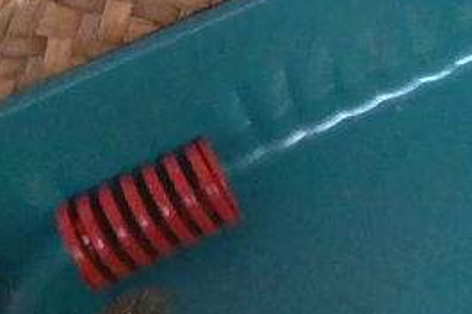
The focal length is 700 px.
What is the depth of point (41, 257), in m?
0.225
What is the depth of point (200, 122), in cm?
22.6
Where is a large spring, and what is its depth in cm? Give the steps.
Location: (175, 200)
Endpoints: (70, 251), (225, 177)
Size in pixels = sqrt((225 - 70)^2 + (251 - 177)^2) = 172 px
True size ≈ 5.1 cm
Depth = focal length * true size / size in pixels = 700 * 5.1 / 172 = 20.8 cm
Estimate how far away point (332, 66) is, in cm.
23.5
